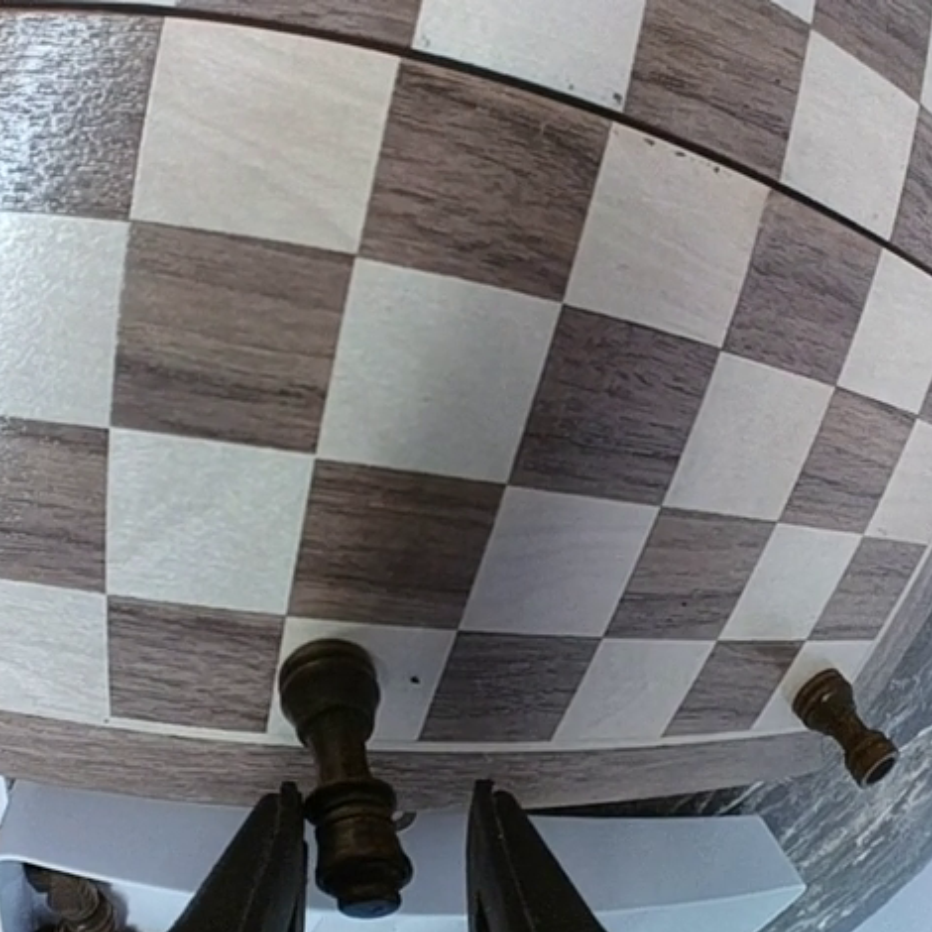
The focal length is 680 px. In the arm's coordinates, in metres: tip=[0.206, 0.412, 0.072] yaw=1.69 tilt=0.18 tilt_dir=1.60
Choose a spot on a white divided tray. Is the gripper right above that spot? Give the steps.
White divided tray: at (669, 883)
Where the gripper would land: (387, 822)
Error right in the picture ~ 0.091 m
Error up in the picture ~ -0.100 m
Picture right, in the arm's axes = (cos(yaw), sin(yaw)) = (cos(1.69), sin(1.69)) = (-0.119, 0.993)
Picture up, in the arm's axes = (-sin(yaw), cos(yaw)) = (-0.993, -0.119)
Move = error right * picture right + error up * picture up = 0.091 * (-0.119, 0.993) + (-0.100) * (-0.993, -0.119) = (0.088, 0.102) m
Target = tip + move = (0.206, 0.412) + (0.088, 0.102) = (0.294, 0.514) m
Length of the move = sqrt(0.088**2 + 0.102**2) = 0.135 m
Lined up (within 0.02 m)? 0.135 >= 0.02, so no
